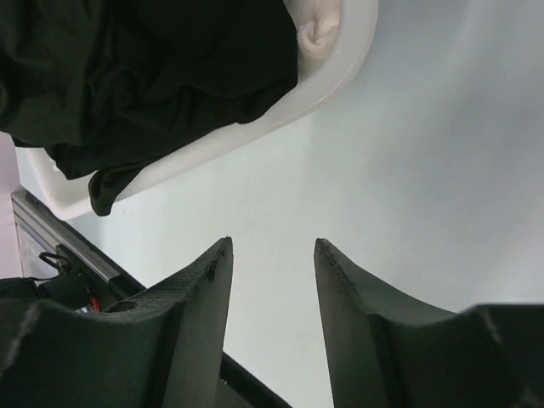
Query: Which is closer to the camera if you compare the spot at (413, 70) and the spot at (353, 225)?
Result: The spot at (413, 70).
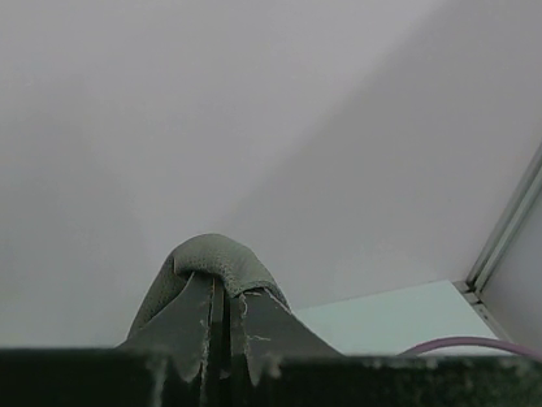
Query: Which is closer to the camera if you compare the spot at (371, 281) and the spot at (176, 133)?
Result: The spot at (176, 133).
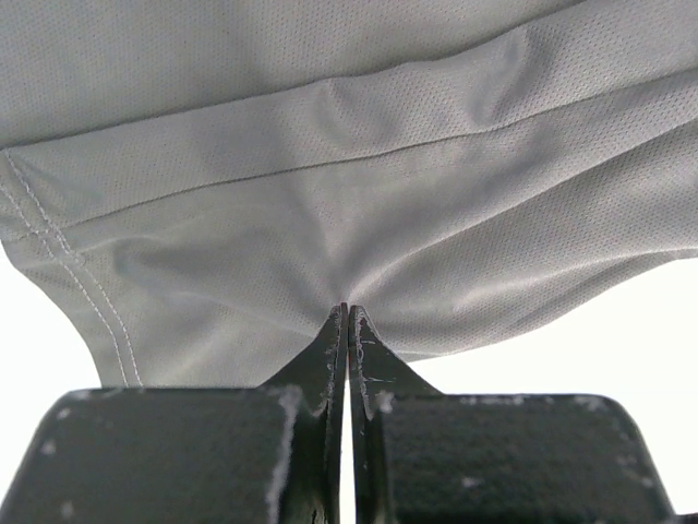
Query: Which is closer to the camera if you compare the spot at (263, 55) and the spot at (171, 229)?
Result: The spot at (263, 55).
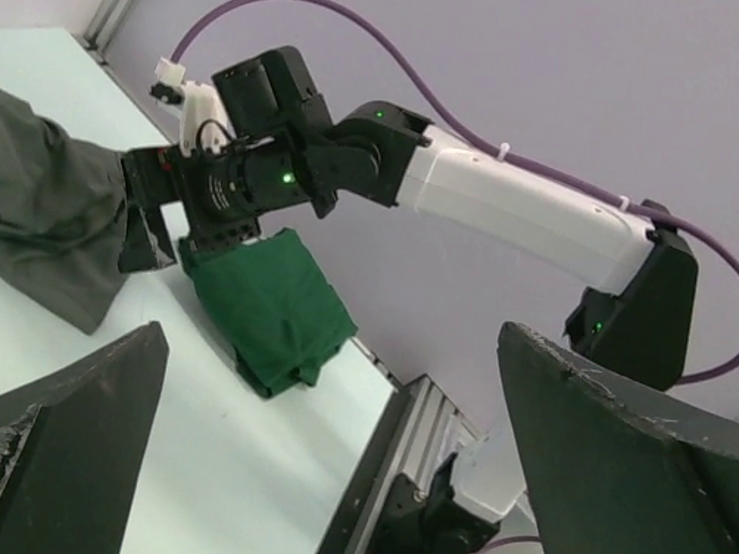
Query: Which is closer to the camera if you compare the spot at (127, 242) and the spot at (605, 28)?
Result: The spot at (127, 242).
